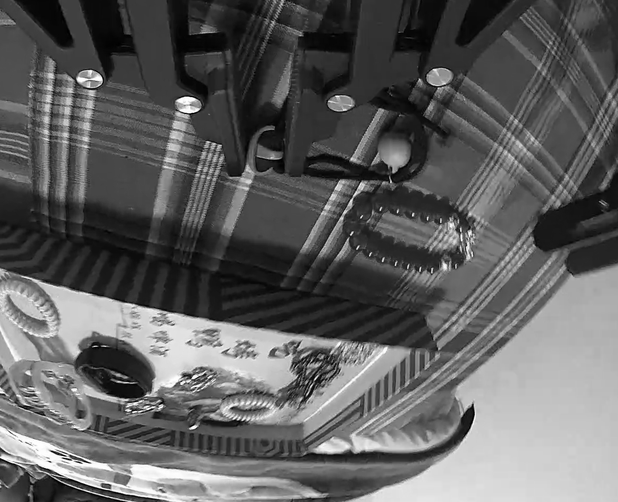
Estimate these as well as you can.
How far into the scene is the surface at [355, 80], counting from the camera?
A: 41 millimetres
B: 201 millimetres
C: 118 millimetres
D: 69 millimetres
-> D
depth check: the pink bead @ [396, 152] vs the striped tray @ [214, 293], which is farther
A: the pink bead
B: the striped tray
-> B
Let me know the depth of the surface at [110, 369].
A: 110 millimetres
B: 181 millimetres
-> B
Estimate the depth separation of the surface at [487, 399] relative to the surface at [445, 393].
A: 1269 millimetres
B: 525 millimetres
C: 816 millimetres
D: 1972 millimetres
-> C
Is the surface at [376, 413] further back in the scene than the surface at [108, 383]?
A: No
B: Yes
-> B
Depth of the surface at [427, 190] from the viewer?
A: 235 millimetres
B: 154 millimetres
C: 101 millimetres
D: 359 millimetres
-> B
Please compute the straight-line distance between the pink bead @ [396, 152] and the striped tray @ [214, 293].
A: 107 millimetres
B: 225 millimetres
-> A
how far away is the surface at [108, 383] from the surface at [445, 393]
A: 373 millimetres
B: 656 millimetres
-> A
